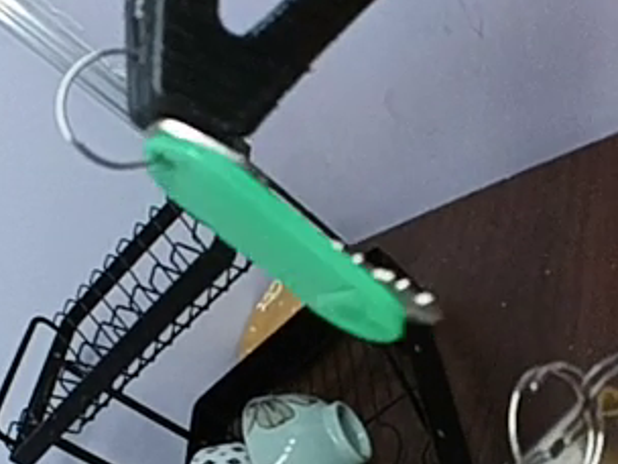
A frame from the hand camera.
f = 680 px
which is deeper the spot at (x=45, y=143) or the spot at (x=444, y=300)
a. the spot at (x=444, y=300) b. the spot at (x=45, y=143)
b
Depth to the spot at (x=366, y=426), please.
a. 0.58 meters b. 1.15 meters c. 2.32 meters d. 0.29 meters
a
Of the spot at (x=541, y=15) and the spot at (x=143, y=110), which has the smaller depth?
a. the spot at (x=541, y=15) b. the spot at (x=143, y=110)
b
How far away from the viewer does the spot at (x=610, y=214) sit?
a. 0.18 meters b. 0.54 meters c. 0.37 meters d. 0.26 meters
b
